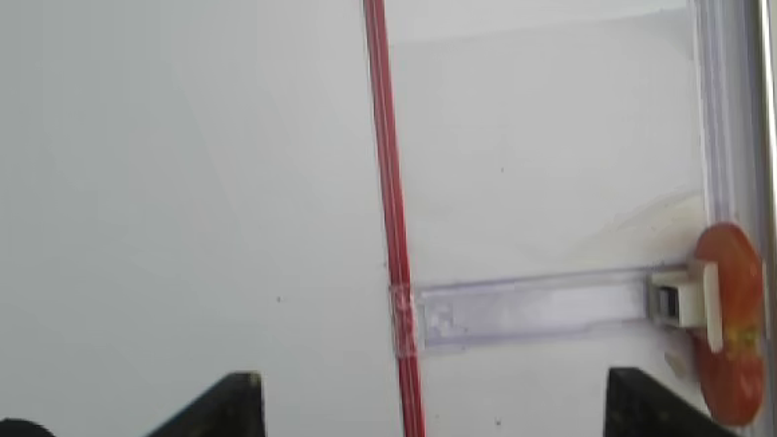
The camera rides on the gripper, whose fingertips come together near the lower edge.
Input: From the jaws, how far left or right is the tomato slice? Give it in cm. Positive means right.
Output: 13.2
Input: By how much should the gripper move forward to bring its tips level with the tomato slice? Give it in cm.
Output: 14.7
